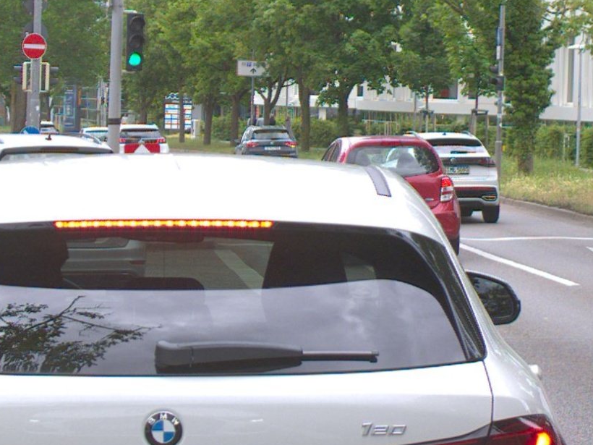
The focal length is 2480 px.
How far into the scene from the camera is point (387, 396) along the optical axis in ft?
15.3

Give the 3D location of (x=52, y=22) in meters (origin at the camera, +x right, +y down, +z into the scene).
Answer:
(-6.18, -5.04, 62.51)

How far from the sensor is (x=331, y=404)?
4.65 metres

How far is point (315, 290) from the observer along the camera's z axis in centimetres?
469

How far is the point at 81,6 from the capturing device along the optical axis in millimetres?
62576

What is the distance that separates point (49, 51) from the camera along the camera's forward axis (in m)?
56.5

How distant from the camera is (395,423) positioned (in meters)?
4.65

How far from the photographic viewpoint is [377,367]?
4.78 m

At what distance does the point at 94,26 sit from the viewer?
208 ft

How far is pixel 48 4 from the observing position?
56372mm
